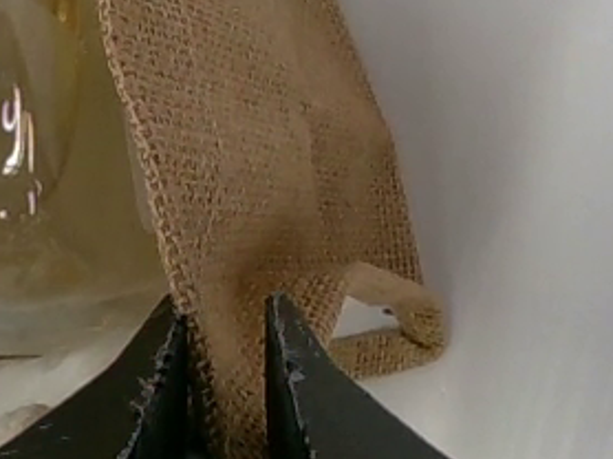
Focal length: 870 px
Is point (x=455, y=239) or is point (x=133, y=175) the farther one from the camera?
Point (x=455, y=239), I'd say.

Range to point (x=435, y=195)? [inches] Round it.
Somewhere near 10 inches.

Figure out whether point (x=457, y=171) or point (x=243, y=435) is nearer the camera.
Point (x=243, y=435) is closer to the camera.

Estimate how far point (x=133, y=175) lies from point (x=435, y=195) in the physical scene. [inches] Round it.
They're about 5 inches apart.

